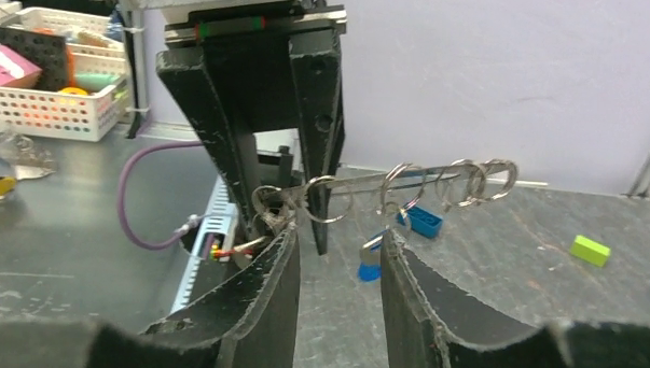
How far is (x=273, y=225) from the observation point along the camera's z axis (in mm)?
242

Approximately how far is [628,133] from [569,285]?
1.434 feet

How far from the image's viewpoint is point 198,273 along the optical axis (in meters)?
0.57

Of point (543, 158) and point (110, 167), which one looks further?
point (543, 158)

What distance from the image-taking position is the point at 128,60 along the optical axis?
0.79 meters

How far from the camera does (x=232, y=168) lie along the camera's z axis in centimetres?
23.4

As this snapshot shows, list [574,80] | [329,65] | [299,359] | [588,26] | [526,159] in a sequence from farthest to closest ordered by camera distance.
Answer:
1. [526,159]
2. [574,80]
3. [588,26]
4. [299,359]
5. [329,65]

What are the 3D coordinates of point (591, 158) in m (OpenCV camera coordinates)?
(0.546, -0.052, 0.928)

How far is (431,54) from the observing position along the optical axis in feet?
2.66

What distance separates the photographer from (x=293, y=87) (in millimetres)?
217

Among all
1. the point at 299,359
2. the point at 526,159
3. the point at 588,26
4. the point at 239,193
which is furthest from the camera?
the point at 526,159

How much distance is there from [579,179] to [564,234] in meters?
0.26

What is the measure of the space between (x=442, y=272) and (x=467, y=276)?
36mm

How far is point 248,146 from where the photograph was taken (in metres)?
0.24

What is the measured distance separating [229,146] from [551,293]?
56.0cm

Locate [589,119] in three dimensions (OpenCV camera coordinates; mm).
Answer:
(514, -125, 880)

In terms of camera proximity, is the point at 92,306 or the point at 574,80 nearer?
the point at 92,306

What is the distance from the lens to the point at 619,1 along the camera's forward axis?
2.495ft

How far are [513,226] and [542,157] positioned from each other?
25.1 cm

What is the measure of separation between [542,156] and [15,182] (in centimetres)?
90.2

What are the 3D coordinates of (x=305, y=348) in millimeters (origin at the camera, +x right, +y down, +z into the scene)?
(-20, 177, 503)

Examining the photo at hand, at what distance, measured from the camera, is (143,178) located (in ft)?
2.38

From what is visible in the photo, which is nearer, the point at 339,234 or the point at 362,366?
the point at 362,366
